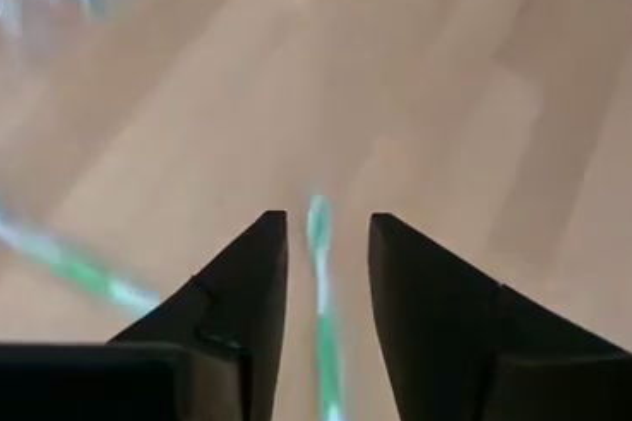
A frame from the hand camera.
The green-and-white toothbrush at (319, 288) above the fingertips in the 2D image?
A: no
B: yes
A: no
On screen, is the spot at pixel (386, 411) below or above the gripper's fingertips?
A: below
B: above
A: below
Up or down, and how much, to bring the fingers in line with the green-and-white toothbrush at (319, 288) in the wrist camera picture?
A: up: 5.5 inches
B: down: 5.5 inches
B: down: 5.5 inches
